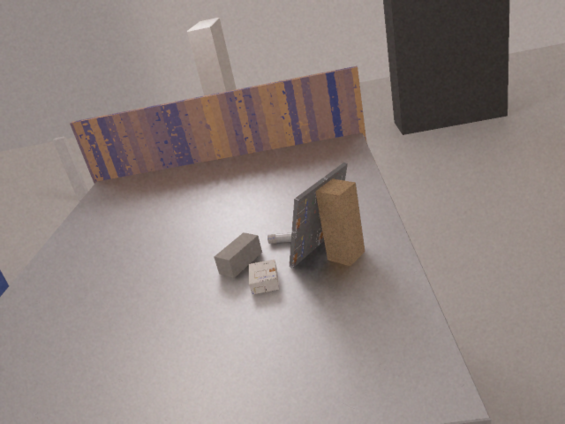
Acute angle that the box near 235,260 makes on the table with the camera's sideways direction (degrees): 55°
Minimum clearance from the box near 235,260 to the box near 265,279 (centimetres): 3 cm
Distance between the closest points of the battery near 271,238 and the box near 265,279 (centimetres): 10 cm
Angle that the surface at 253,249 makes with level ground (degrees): 90°
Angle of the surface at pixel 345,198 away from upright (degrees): 1°
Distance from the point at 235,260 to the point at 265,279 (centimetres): 10 cm
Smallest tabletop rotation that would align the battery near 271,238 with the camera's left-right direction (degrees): 9°
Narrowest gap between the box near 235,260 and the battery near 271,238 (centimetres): 3 cm
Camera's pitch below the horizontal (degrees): 27°
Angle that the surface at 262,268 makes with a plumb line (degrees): 90°
